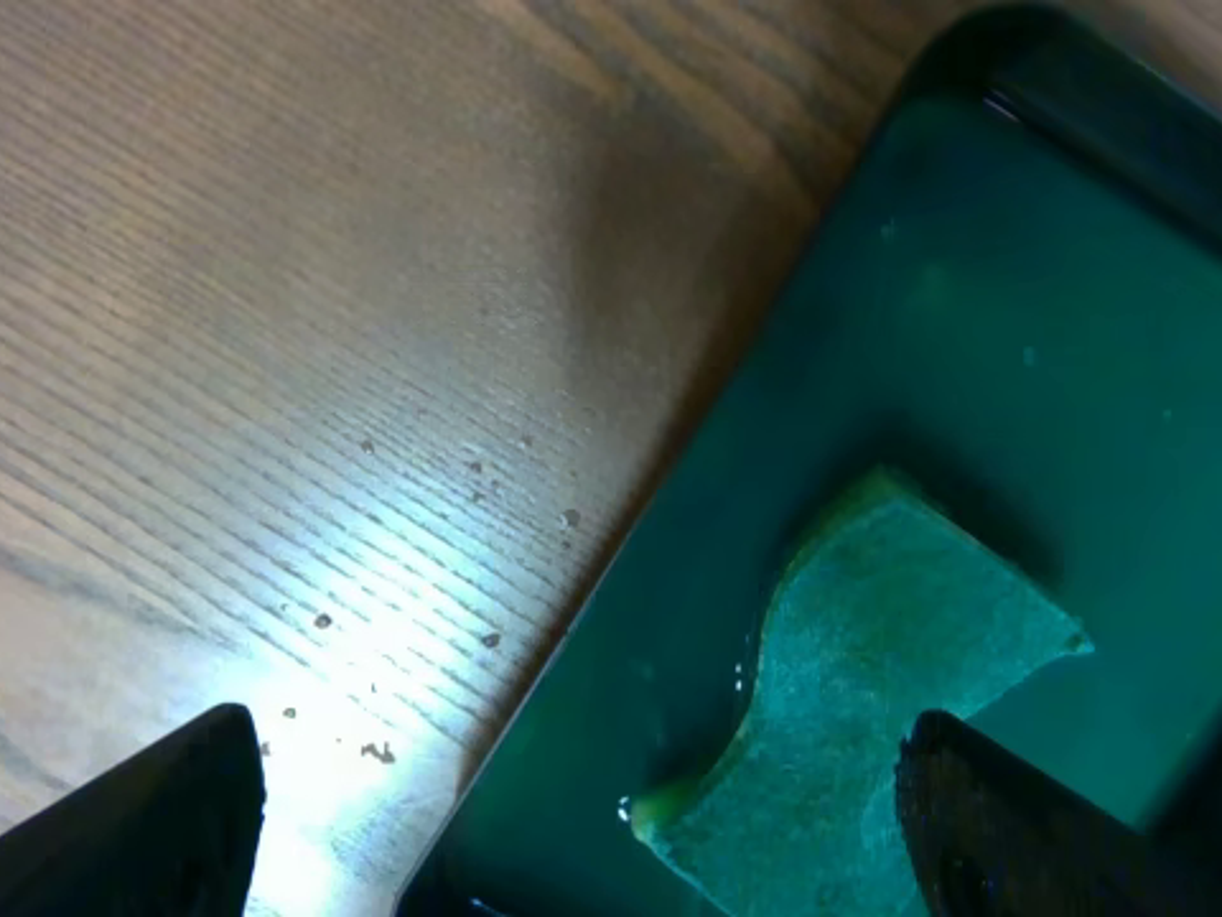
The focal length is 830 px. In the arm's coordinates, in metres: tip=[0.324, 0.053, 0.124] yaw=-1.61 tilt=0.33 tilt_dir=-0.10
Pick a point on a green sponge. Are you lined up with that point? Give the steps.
Green sponge: at (907, 627)
Spot straight below the gripper: (567, 522)
Error right in the image ≈ 0.084 m
Error up in the image ≈ -0.020 m
Image right, in the arm's axes = (cos(yaw), sin(yaw)) = (cos(-1.61), sin(-1.61)) = (-0.039, -0.999)
Image up, in the arm's axes = (-sin(yaw), cos(yaw)) = (0.999, -0.039)
Move = error right · image right + error up · image up = 0.084 · (-0.039, -0.999) + (-0.020) · (0.999, -0.039) = (-0.023, -0.083) m
Target = tip + move = (0.324, 0.053) + (-0.023, -0.083) = (0.301, -0.030) m
Distance to move = √((-0.023)² + (-0.083)²) = 0.086 m
Lined up (within 0.02 m)? 0.086 ≥ 0.02, so no
